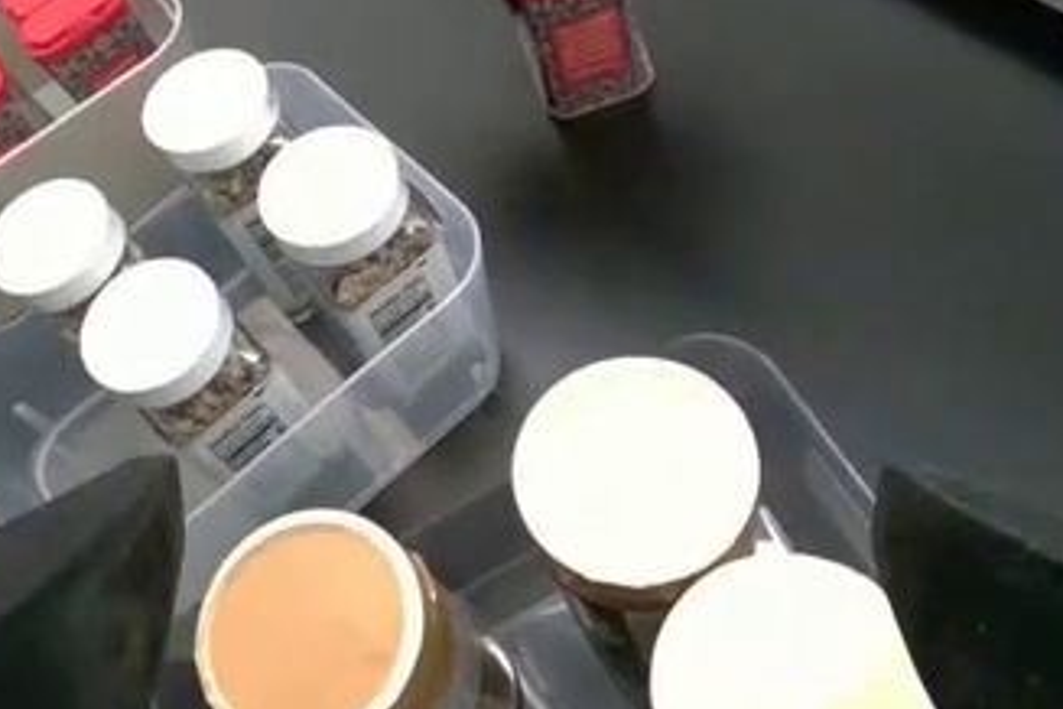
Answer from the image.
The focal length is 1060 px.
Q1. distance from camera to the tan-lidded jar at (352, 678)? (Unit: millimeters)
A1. ~240 mm

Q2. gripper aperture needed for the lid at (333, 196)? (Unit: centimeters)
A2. ~4.3 cm

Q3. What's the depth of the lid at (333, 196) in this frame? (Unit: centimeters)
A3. ~31.8 cm

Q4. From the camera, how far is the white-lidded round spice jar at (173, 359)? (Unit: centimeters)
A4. ~30.6 cm

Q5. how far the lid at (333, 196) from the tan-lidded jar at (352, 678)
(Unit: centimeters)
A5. ~14.3 cm

